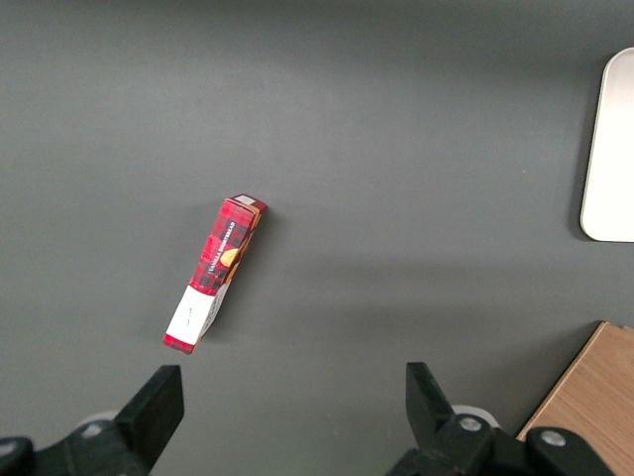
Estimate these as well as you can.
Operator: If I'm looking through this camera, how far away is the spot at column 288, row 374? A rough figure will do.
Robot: It's 24 in away.
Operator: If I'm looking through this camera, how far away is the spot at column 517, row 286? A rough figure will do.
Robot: It's 23 in away.
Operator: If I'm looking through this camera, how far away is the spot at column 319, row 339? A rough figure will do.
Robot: It's 23 in away.
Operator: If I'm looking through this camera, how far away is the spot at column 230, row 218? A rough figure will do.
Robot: It's 19 in away.
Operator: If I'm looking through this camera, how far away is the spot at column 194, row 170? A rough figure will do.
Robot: It's 21 in away.
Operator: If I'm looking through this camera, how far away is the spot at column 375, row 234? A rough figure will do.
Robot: It's 22 in away.
